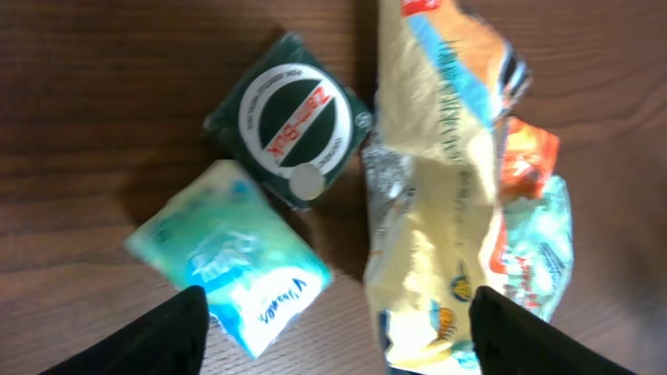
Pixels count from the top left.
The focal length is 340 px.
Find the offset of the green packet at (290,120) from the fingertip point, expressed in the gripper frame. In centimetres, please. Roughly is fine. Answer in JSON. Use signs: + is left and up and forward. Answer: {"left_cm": 2, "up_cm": 3, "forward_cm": 8}
